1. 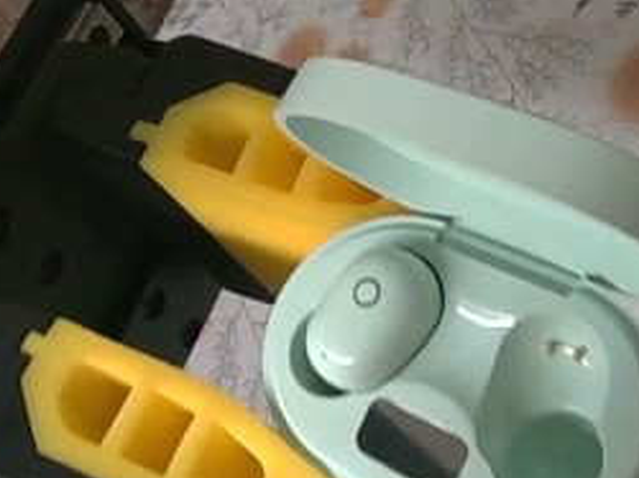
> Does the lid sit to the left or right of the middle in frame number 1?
right
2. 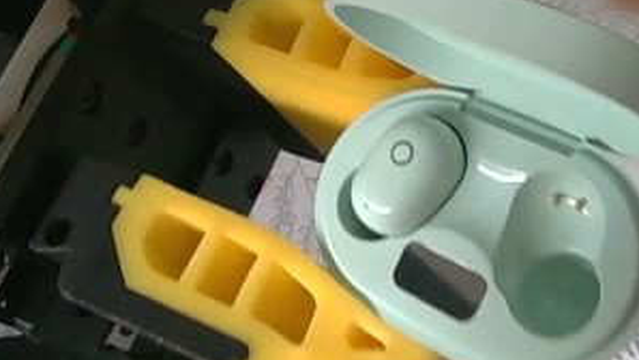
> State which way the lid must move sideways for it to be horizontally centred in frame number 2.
left
